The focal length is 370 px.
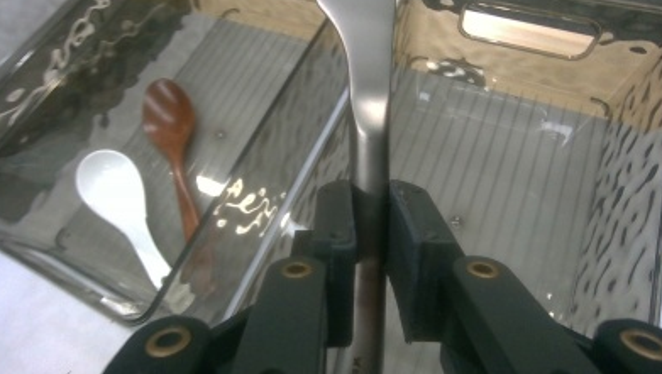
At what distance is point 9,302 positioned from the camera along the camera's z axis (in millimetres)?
264

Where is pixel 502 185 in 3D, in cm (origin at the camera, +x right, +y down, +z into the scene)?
(11.5, -0.1, 24.5)

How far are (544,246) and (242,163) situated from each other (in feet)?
0.616

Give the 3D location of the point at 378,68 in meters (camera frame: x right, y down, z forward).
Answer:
(0.011, -0.027, 0.085)

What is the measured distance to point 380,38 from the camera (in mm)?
85

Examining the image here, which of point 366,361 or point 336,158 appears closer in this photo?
point 366,361

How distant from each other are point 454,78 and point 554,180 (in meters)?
0.105

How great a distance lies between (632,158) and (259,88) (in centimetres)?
25.8

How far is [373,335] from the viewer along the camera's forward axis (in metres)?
0.090

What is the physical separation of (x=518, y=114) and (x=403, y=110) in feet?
0.272

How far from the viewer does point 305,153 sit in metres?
0.265

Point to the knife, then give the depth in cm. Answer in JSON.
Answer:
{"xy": [368, 92], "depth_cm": 8.5}

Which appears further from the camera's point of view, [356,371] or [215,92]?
[215,92]

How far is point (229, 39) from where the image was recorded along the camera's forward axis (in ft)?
1.093

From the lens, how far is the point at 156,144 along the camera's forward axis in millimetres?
282

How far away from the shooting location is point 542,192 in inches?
9.43

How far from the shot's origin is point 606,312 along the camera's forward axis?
0.169m

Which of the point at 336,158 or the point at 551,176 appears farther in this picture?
the point at 551,176
